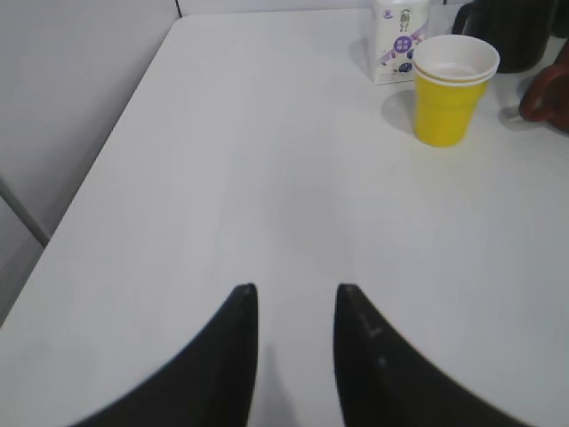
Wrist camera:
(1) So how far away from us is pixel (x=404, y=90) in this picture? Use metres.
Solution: 0.489
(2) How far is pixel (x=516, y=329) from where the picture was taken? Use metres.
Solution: 0.294
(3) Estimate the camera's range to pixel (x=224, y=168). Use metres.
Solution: 0.428
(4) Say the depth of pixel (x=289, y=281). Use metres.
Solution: 0.334
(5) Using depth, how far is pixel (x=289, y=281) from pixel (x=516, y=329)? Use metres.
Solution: 0.158
